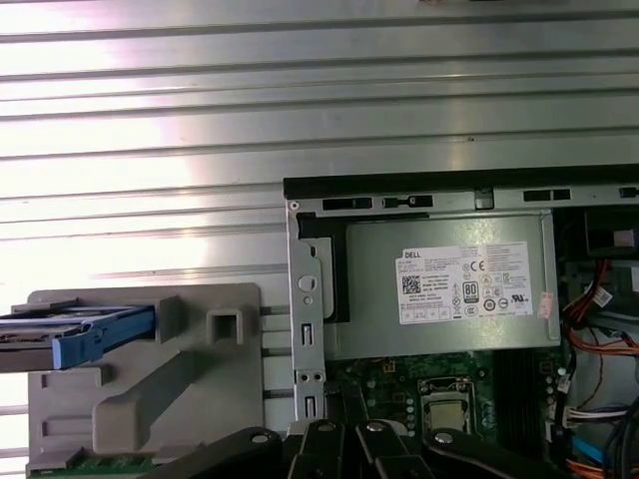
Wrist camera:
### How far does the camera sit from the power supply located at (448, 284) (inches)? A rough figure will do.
9

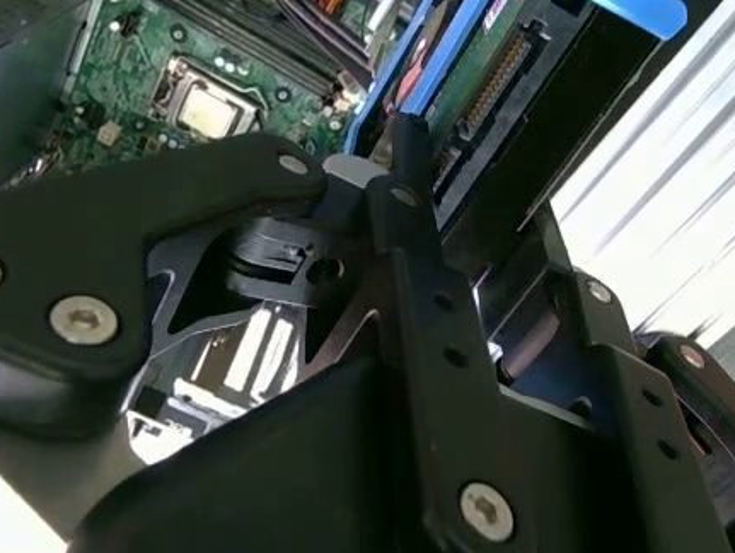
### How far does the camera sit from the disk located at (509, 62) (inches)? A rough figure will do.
5

